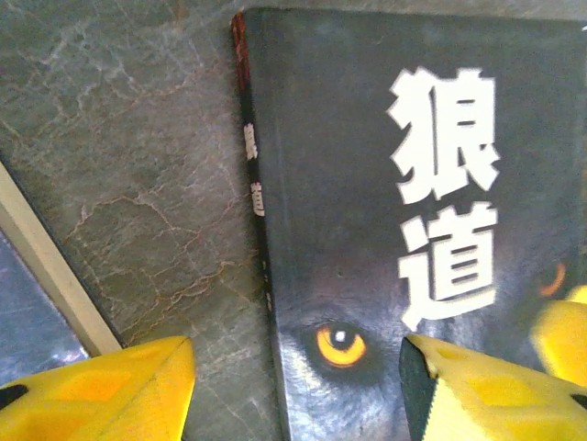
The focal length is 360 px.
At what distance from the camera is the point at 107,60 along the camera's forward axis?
0.331ft

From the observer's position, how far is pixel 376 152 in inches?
4.76

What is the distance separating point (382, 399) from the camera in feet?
0.436

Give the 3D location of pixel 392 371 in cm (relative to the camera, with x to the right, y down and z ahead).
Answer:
(3.8, 5.6, 13.3)

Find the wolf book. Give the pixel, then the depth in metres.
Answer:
(367, 184), 0.121 metres

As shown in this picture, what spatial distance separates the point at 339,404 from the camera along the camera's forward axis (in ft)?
0.414

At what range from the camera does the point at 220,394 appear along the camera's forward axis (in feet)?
0.402

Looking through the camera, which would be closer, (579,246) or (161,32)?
(161,32)

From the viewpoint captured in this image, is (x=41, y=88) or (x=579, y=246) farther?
(x=579, y=246)

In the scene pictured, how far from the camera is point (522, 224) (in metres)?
0.150

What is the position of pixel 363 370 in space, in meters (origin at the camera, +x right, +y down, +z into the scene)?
(0.027, 0.053, 0.128)

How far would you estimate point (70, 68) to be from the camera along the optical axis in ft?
0.321

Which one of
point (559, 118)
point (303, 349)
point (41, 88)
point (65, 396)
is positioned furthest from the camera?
point (559, 118)

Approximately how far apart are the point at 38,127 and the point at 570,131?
0.194m

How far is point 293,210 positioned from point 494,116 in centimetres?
8.9

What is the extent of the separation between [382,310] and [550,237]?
0.289 ft

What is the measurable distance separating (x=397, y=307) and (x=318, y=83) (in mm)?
83

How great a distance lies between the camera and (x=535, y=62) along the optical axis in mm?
141
